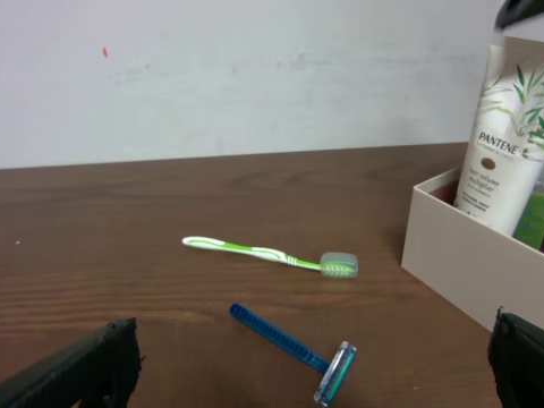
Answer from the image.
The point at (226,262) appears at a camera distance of 38 centimetres.
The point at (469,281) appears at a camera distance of 29 centimetres.
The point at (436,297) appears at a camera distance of 32 centimetres.
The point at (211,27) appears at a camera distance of 52 centimetres.
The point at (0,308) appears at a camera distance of 35 centimetres.
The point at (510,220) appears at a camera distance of 26 centimetres.
